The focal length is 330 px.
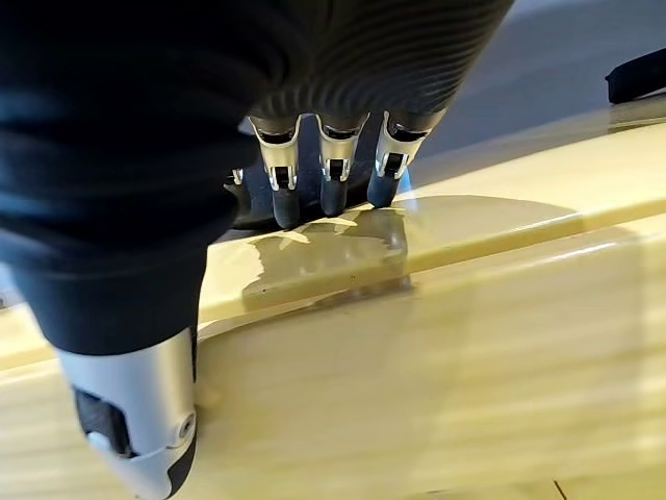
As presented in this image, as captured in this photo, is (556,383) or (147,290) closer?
(147,290)

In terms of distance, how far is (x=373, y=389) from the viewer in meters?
0.091

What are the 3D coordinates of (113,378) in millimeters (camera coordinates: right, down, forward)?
(-40, 22, 66)

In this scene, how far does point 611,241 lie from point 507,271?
2.4 cm

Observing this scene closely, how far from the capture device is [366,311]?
8.4cm

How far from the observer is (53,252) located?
4.7 centimetres

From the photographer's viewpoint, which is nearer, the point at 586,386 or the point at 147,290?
the point at 147,290

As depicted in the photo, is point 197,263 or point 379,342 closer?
point 197,263

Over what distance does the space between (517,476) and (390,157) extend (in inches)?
4.63

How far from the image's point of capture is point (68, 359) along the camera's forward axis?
0.063 metres

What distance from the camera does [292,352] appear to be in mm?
89

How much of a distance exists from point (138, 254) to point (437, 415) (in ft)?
0.279

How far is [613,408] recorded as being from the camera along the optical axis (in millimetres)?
87

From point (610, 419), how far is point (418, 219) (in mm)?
80

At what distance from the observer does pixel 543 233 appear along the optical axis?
0.084 meters

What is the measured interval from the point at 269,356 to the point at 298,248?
1.90 inches

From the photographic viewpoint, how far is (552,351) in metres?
0.083

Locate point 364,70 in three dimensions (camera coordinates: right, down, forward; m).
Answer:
(0.010, -0.039, 0.066)

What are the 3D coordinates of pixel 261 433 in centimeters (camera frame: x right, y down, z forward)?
(-1.6, 4.9, 9.6)

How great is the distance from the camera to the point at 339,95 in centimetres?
7.4

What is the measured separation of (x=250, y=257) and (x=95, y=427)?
0.075 metres
